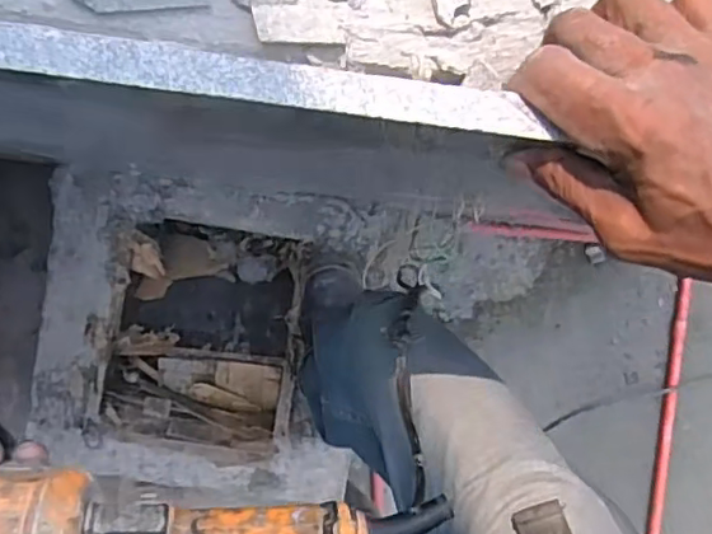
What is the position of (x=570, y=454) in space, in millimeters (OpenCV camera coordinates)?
(432, 377, 1516)

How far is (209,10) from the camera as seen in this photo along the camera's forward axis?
342mm

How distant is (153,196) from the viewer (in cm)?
109.8

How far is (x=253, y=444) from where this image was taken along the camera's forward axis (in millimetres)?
1106

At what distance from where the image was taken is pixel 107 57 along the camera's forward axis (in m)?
0.28

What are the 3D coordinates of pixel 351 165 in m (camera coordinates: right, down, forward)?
(-0.007, -0.153, 1.101)

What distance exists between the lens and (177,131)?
3.531ft

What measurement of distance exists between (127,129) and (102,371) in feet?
1.17

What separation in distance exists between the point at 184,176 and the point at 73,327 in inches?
11.16

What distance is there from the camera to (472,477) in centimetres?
54.3

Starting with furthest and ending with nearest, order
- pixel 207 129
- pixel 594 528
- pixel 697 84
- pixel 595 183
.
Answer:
pixel 207 129, pixel 594 528, pixel 595 183, pixel 697 84

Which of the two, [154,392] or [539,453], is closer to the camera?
[539,453]

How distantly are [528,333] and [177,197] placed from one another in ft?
2.52

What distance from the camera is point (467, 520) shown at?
0.54 m

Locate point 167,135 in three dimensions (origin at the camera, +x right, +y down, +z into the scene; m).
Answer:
(-0.281, -0.196, 1.078)

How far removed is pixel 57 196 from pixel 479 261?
789 mm

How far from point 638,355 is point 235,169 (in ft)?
2.99

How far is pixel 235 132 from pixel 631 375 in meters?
0.94

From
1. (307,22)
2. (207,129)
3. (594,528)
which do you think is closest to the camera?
(307,22)

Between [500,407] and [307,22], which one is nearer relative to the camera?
[307,22]

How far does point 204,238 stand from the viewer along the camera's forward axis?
1293mm

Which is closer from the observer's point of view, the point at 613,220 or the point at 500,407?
the point at 613,220

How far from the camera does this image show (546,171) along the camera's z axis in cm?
31.0
